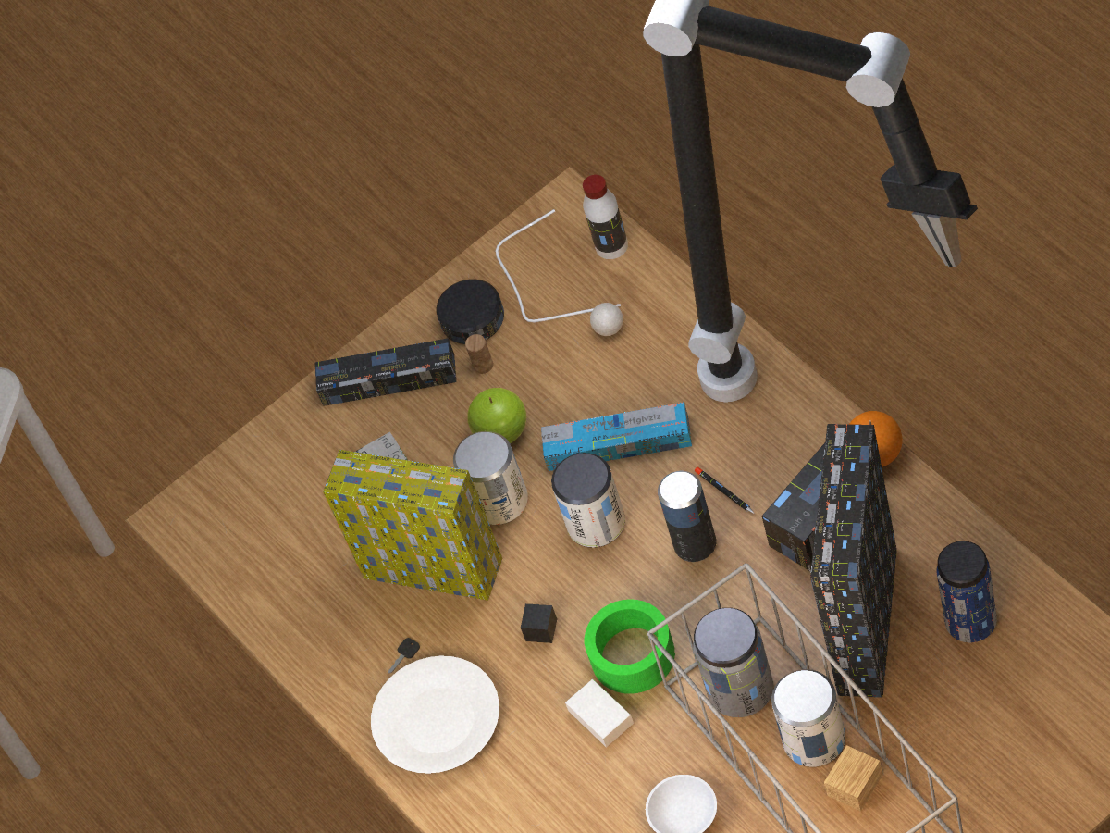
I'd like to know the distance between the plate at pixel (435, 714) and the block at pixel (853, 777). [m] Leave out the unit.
0.52
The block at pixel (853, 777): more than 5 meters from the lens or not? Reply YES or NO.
NO
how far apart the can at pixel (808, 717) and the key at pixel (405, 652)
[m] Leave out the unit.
0.55
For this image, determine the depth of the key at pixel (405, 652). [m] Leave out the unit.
3.77
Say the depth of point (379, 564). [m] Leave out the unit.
3.80
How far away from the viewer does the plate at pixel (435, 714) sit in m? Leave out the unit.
3.72
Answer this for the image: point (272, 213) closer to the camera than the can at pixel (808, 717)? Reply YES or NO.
NO
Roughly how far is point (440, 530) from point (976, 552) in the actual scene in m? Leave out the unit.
0.63
